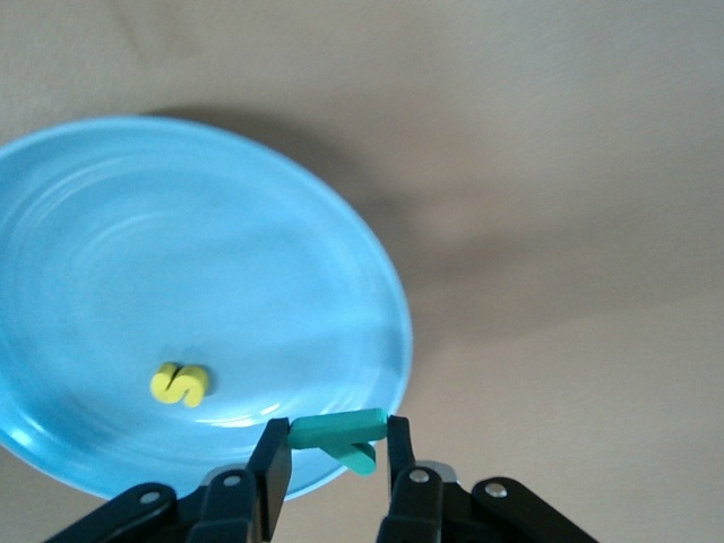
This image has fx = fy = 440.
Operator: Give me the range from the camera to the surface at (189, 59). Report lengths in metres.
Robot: 0.163 metres
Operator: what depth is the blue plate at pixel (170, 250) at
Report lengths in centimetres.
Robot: 19.1 centimetres
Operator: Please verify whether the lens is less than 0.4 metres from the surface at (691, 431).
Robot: yes
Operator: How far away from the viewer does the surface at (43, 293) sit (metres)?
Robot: 0.193 metres
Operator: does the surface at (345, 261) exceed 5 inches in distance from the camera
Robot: yes
